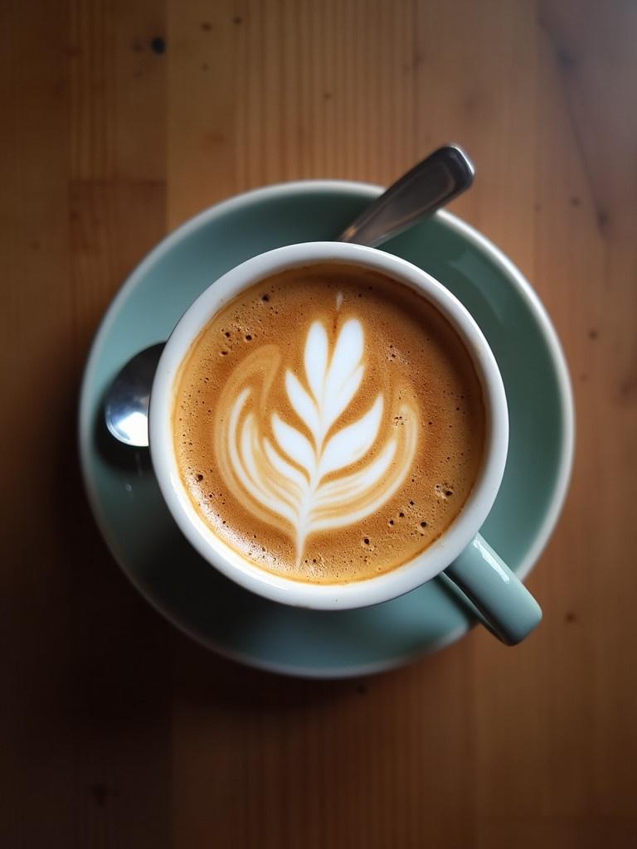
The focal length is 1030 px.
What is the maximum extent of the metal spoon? 12 centimetres.
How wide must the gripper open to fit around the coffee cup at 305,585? 9 centimetres.
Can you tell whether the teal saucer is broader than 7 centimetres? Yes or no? Yes.
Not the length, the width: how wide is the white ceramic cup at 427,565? 9 centimetres.
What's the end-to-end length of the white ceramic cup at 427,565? 13 centimetres.
